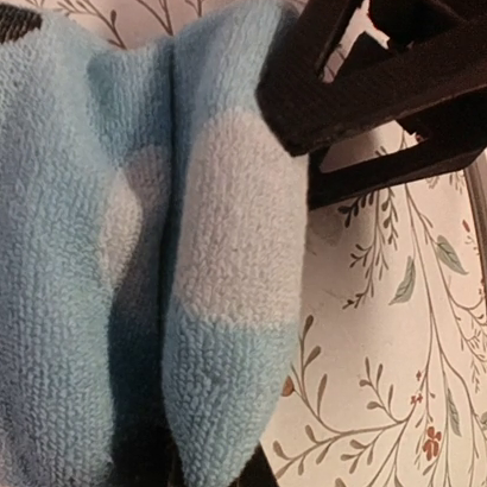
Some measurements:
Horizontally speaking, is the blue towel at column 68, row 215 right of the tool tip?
No
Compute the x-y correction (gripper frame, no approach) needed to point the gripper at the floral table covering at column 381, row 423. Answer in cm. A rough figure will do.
7 cm right and 4 cm down.
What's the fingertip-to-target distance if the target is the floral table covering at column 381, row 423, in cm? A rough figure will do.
roughly 8 cm
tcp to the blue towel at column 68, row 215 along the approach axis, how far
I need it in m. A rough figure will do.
Approx. 0.01 m.
